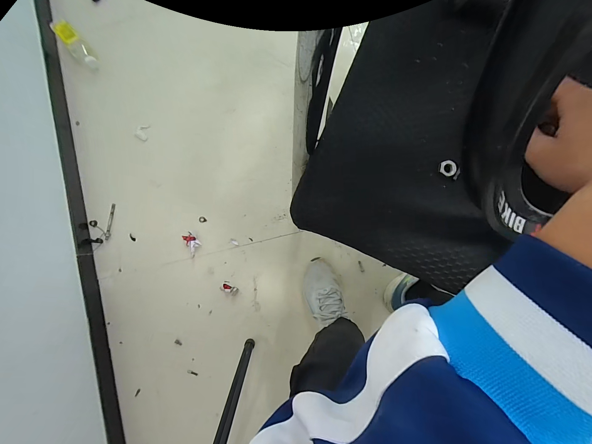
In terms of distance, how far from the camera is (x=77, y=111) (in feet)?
2.496

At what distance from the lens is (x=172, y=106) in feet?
2.642

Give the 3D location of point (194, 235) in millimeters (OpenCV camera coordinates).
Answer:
(-302, 41, 736)

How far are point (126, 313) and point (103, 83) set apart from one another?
0.725m

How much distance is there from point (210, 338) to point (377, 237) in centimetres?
66.3

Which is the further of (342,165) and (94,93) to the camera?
(94,93)

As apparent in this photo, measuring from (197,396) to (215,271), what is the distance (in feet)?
1.213

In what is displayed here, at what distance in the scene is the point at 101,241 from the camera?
2.461 feet

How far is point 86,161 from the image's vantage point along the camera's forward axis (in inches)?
30.76

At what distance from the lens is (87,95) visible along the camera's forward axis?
774 millimetres

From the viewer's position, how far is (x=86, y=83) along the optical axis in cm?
77.9

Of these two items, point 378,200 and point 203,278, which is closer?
point 378,200

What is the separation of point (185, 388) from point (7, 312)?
1.595 feet

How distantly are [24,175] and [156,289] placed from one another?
0.399m

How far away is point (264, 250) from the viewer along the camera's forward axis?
73.8cm

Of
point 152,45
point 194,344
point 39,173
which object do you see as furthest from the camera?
point 152,45

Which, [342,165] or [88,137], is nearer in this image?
[342,165]

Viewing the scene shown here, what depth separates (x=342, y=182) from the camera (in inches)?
10.65

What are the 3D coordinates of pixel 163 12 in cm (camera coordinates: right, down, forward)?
(-43.8, -69.0, 82.0)

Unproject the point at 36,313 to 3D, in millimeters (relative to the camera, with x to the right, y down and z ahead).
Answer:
(-526, 186, 504)

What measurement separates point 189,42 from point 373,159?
0.920 meters

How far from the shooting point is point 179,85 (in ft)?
2.742

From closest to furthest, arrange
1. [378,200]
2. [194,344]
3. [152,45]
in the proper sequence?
1. [378,200]
2. [194,344]
3. [152,45]
